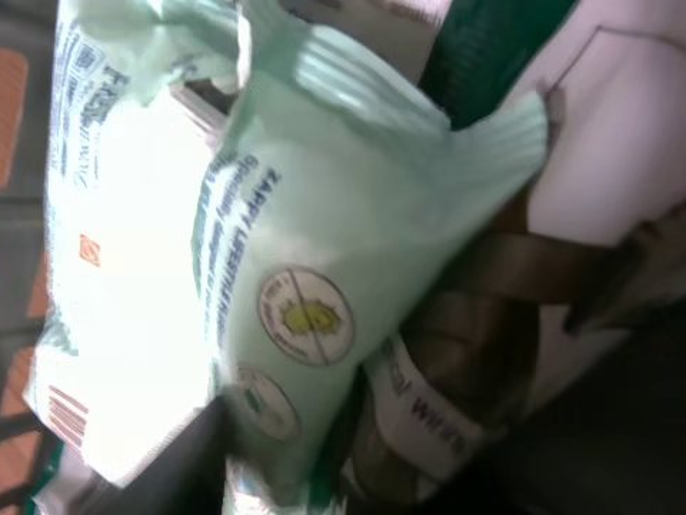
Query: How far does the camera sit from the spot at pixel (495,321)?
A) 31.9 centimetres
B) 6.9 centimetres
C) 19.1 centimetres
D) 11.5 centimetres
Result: B
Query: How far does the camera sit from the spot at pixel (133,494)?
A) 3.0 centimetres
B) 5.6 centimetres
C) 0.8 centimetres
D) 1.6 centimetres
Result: B
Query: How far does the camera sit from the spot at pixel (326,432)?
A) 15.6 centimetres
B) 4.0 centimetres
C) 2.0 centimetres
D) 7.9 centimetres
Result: D
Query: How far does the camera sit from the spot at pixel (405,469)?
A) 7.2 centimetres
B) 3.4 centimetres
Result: A
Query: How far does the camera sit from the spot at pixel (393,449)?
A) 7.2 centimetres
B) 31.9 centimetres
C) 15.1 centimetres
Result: A
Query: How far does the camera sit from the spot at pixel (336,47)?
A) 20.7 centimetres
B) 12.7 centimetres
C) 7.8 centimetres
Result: C
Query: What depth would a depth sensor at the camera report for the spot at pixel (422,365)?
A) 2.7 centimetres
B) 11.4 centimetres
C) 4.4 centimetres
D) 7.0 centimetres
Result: D
